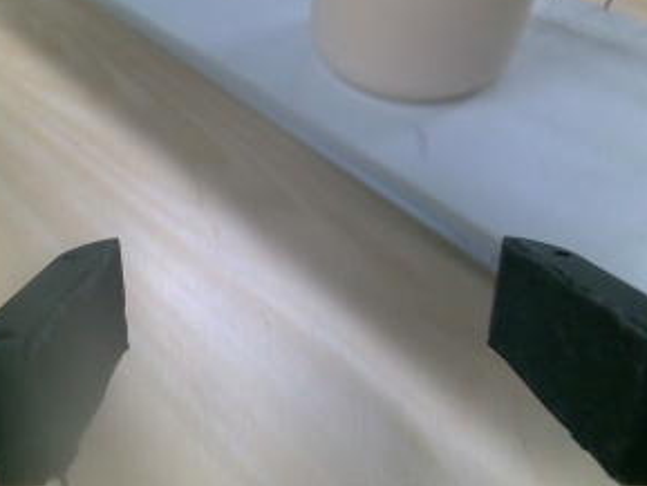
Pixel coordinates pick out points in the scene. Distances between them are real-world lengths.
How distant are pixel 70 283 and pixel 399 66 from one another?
15.1cm

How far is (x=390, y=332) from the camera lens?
6.20 inches

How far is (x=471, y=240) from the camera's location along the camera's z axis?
169 mm

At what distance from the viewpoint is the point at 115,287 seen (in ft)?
0.293

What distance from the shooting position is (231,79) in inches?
8.20

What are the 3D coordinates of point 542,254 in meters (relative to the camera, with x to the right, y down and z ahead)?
(0.039, 0.002, 0.093)

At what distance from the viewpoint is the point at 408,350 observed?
0.155 m

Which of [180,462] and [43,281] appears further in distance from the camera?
[180,462]

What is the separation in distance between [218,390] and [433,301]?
0.075m

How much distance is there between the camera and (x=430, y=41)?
179 mm

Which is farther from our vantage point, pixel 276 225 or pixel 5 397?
pixel 276 225

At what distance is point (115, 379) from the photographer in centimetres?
14.2

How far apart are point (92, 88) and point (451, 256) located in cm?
17.4

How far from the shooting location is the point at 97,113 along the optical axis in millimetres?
206

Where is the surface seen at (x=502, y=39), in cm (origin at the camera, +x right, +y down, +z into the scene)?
(6.6, -7.6, 18.8)

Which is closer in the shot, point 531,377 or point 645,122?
point 531,377

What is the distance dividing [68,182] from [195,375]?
0.098 m
